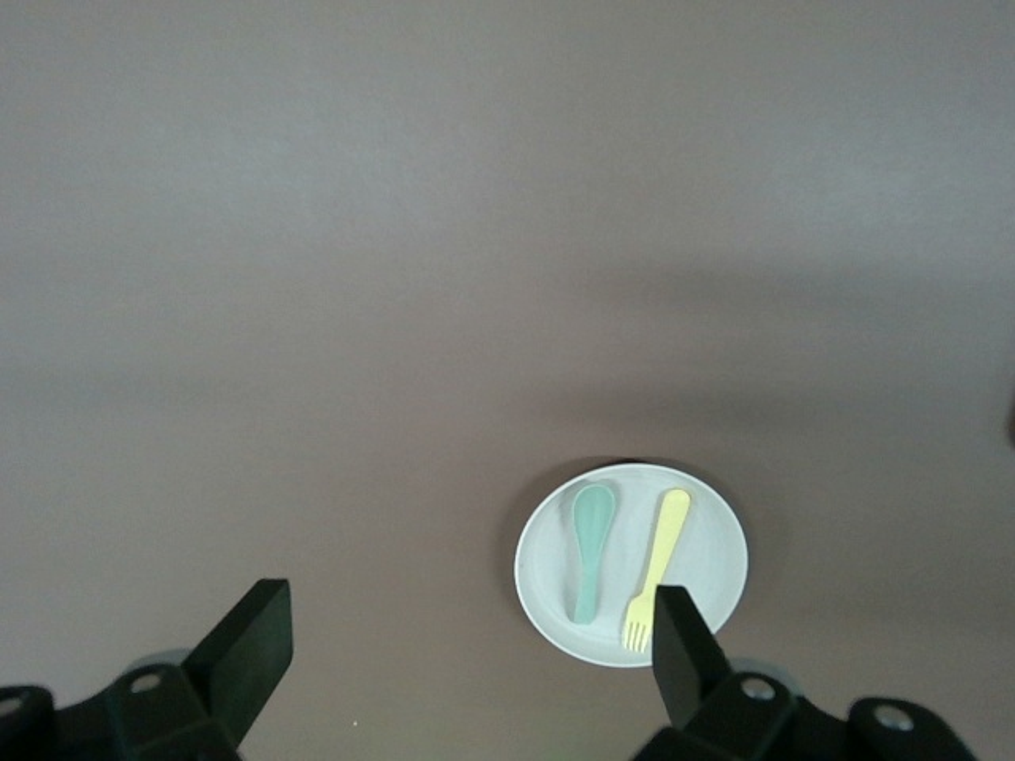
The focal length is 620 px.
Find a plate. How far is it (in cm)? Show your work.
Position in the image: (709, 555)
Edge pixels: (527, 613), (732, 511)
Span in pixels = sqrt((732 - 527)^2 + (613 - 511)^2) = 229 px
Physical span: about 19.7 cm
Depth = focal length * physical span / span in pixels = 620 * 19.7 / 229 = 53.3 cm
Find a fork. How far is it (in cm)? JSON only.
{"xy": [674, 506], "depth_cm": 52.3}
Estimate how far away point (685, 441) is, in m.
0.518
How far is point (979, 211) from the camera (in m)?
0.464
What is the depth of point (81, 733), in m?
0.099
